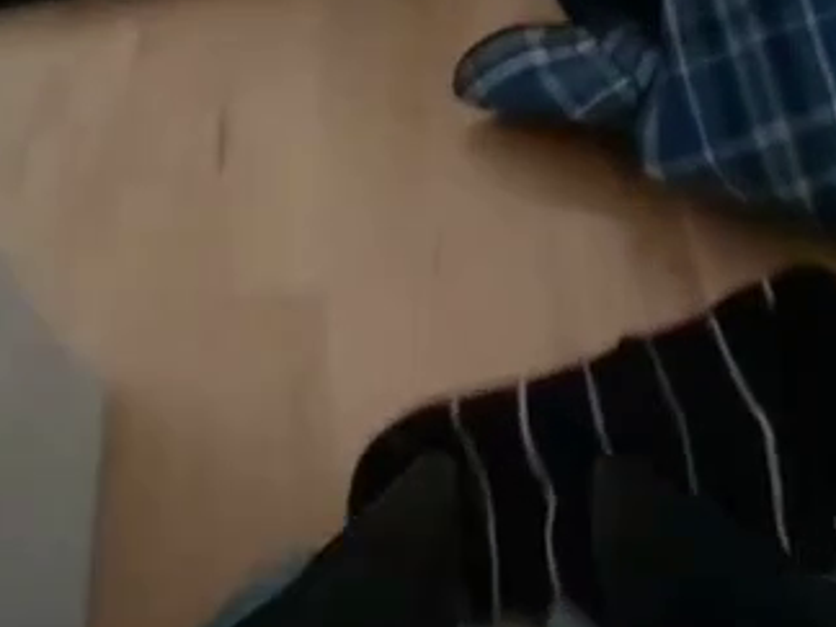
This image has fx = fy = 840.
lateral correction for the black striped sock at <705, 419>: 6 centimeters to the right.
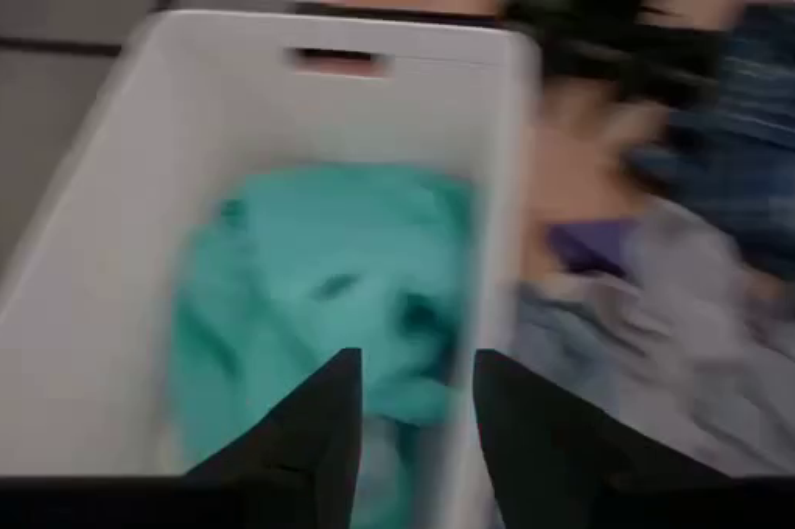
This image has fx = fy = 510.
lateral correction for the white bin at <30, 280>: 23 centimeters to the left.
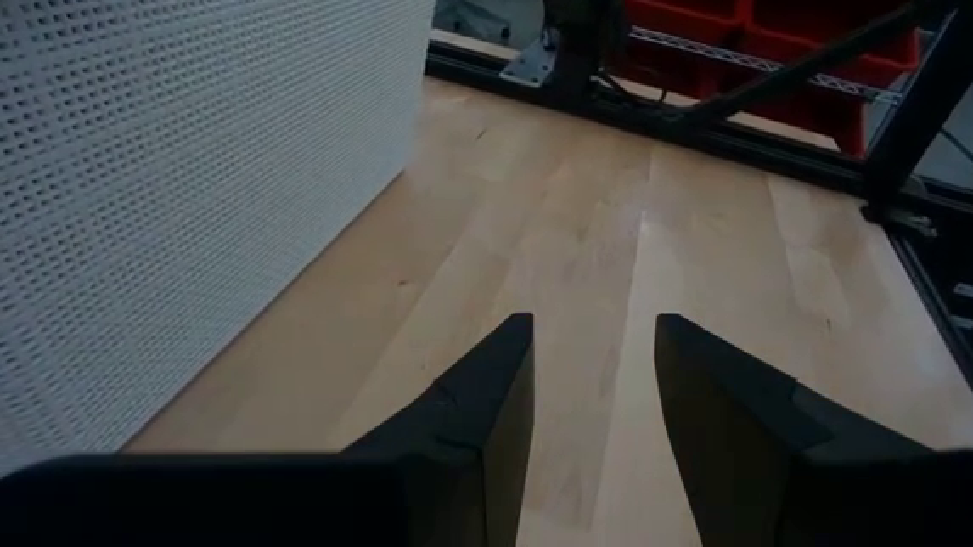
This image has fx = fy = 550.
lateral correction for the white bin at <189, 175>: 16 centimeters to the left.
